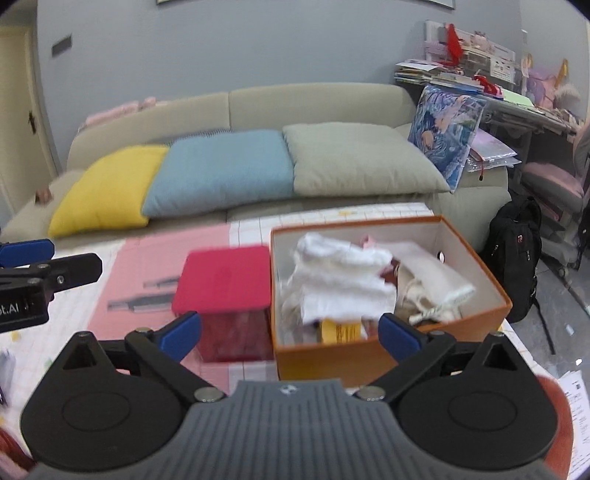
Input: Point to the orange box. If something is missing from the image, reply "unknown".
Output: (x=369, y=360)
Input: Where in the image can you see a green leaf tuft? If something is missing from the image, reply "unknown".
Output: unknown
